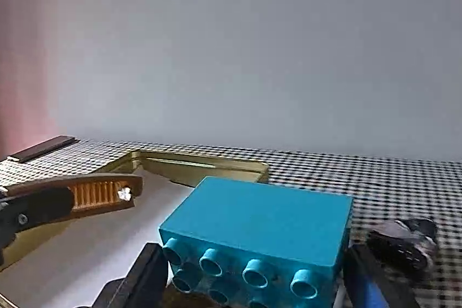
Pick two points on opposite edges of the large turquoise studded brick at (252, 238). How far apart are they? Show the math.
True span ~ 4.7 cm
Opposite edges: (237, 307), (265, 184)
Apparent span = sqrt((265 - 237)**2 + (307 - 184)**2) = 126 px
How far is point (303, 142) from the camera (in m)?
0.57
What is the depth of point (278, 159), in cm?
53.9
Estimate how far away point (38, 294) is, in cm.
22.3
